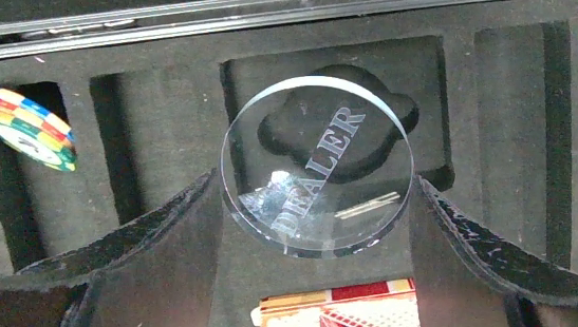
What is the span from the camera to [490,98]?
198mm

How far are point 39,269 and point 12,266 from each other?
6.24 inches

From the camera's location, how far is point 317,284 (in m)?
0.208

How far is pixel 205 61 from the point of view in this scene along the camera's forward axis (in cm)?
18.3

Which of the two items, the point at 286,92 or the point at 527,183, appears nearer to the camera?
the point at 286,92

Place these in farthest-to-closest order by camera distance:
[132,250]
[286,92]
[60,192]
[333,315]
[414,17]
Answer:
[60,192], [333,315], [414,17], [286,92], [132,250]

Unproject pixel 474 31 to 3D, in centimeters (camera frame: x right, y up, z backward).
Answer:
(7.5, 5.3, -17.3)

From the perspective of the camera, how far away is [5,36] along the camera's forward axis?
18.6 centimetres

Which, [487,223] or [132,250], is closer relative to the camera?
[132,250]

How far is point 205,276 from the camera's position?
11.8cm

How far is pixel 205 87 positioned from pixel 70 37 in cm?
5.4

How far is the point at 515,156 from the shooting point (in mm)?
208

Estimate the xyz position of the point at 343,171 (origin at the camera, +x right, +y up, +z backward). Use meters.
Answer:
(0.018, -0.002, -0.146)

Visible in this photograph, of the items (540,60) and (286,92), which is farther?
(540,60)

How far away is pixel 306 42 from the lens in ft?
0.584

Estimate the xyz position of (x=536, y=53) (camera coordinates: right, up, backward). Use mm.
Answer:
(111, 49, -190)

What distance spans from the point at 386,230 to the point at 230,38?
94mm

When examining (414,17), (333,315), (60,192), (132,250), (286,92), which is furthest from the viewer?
(60,192)

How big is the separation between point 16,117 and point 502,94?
203mm

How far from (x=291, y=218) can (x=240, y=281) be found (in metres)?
0.071

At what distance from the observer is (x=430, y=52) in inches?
7.32

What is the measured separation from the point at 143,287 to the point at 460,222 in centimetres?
6.6

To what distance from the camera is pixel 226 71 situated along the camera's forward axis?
189mm
